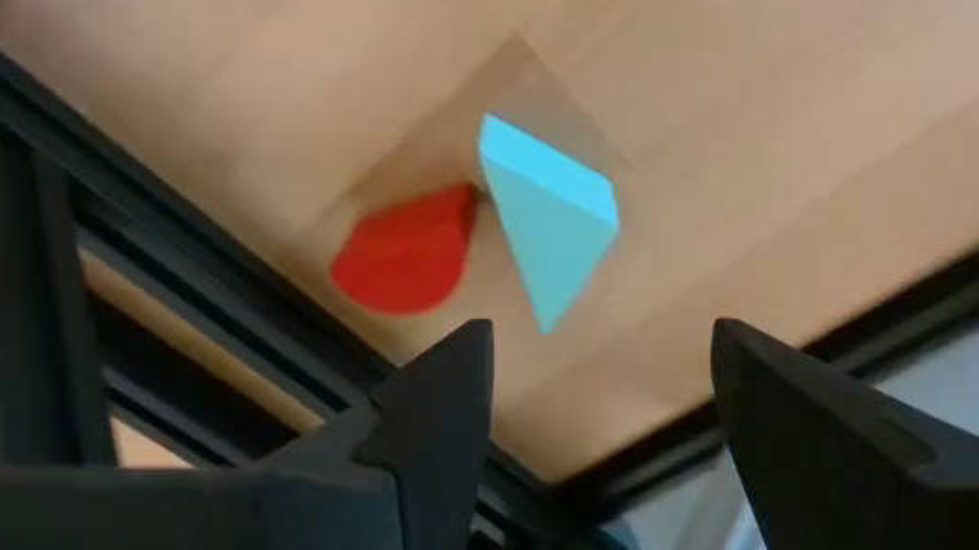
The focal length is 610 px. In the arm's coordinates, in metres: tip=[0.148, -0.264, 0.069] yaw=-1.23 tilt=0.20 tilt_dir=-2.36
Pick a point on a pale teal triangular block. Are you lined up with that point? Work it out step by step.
Pale teal triangular block: pixel (547, 237)
Spot straight below the gripper: (558, 211)
Offset right in the image ~ -0.003 m
Offset up in the image ~ -0.008 m
Image right, in the arm's axes = (cos(yaw), sin(yaw)) = (cos(-1.23), sin(-1.23)) = (0.334, -0.942)
Image up, in the arm's axes = (-sin(yaw), cos(yaw)) = (0.942, 0.334)
Move = offset right * image right + offset up * image up = -0.003 * (0.334, -0.942) + (-0.008) * (0.942, 0.334) = (-0.009, 0.000) m
Goal = tip + move = (0.148, -0.264) + (-0.009, 0.000) = (0.139, -0.264) m
Length of the move = sqrt((-0.009)**2 + 0.000**2) = 0.009 m
Lined up (within 0.02 m)? 0.009 < 0.02, so yes
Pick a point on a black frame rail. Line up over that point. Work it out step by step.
Black frame rail: pixel (157, 256)
Spot straight below the gripper: (558, 211)
Offset right in the image ~ -0.113 m
Offset up in the image ~ -0.016 m
Image right, in the arm's axes = (cos(yaw), sin(yaw)) = (cos(-1.23), sin(-1.23)) = (0.334, -0.942)
Image up, in the arm's axes = (-sin(yaw), cos(yaw)) = (0.942, 0.334)
Move = offset right * image right + offset up * image up = -0.113 * (0.334, -0.942) + (-0.016) * (0.942, 0.334) = (-0.053, 0.101) m
Goal = tip + move = (0.148, -0.264) + (-0.053, 0.101) = (0.095, -0.163) m
Length of the move = sqrt((-0.053)**2 + 0.101**2) = 0.114 m
Lined up before moving (within 0.02 m)? 0.114 >= 0.02, so no
